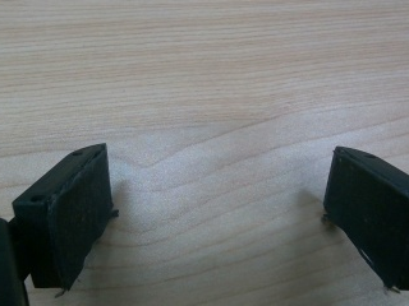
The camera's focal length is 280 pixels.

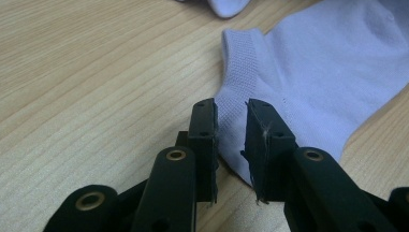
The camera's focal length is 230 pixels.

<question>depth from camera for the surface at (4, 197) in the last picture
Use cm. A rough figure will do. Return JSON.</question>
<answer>{"estimate_cm": 10}</answer>
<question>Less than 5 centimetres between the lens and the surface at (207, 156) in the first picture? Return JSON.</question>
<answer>{"estimate": false}</answer>
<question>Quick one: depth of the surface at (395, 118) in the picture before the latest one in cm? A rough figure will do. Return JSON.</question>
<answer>{"estimate_cm": 12}</answer>
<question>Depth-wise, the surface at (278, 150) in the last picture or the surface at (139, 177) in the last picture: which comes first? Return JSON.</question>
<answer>{"estimate": "surface at (278, 150) in the last picture"}</answer>
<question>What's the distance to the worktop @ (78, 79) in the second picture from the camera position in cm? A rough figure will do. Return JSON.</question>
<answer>{"estimate_cm": 13}</answer>
